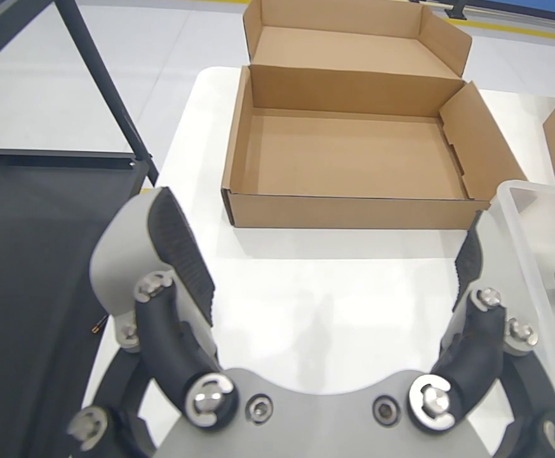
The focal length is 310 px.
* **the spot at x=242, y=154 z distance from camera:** 36.8 centimetres.
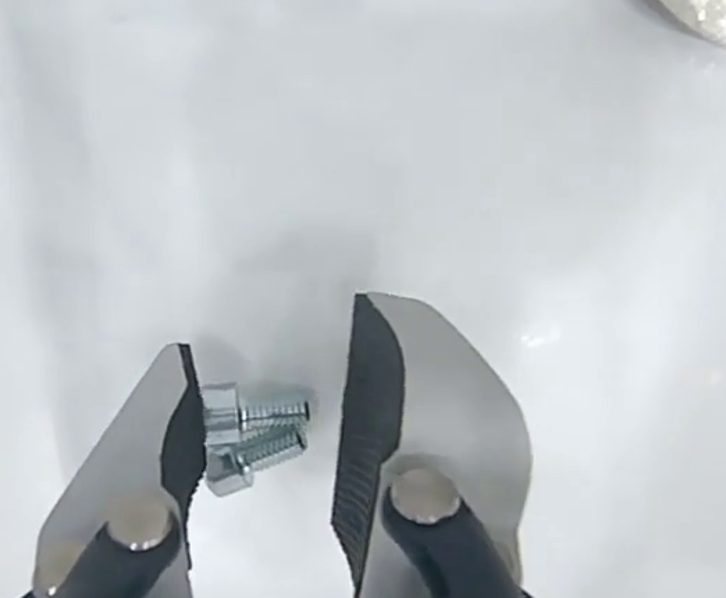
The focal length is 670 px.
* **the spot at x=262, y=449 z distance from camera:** 14.6 centimetres.
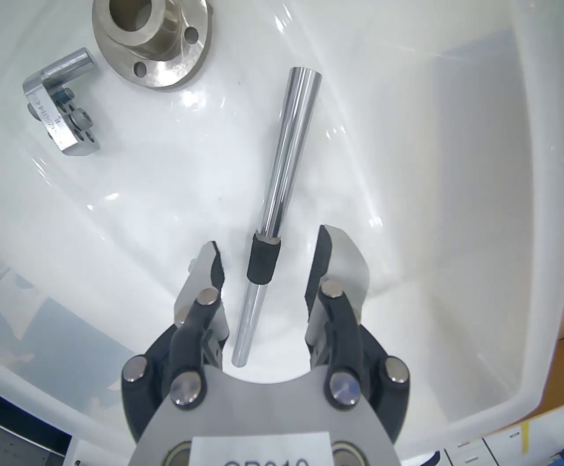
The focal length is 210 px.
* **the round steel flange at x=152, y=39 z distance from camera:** 8.4 centimetres.
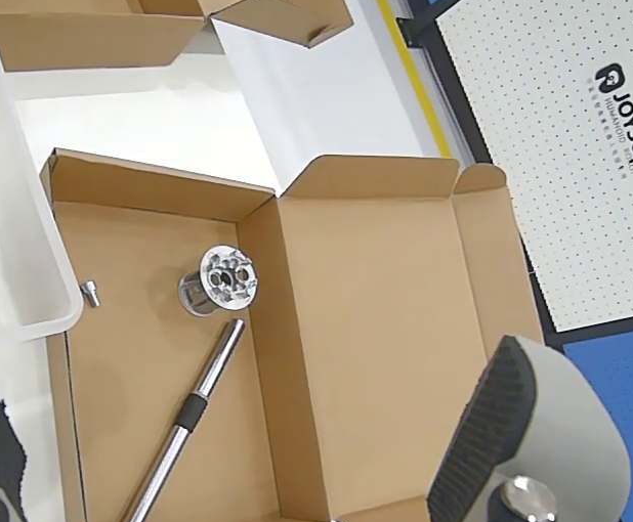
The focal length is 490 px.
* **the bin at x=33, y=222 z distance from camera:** 31.0 centimetres.
